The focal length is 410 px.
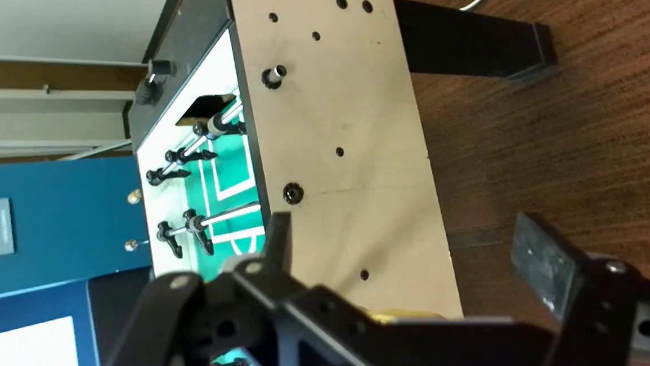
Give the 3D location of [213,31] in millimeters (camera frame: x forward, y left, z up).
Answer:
(532, 144, 195)

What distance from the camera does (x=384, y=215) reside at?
0.576 metres

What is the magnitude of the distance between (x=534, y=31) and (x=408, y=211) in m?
0.608

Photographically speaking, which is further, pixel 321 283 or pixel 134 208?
pixel 134 208

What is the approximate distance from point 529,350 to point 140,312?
0.282 ft

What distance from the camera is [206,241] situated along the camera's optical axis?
2.602 ft

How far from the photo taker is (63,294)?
275.0cm

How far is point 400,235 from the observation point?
0.589 meters

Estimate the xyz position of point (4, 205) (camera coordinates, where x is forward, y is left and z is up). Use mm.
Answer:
(1521, 1181, -82)

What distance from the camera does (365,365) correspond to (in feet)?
0.241

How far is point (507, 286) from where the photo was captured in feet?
3.540

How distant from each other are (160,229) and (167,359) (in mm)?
951

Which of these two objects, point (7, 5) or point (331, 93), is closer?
point (331, 93)

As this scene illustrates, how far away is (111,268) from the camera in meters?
1.680

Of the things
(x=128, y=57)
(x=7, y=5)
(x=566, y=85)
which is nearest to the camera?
(x=566, y=85)

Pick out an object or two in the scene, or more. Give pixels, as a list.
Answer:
- handle (406, 315)

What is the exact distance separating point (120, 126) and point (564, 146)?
3.706 metres

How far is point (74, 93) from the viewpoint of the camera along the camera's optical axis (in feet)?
11.039
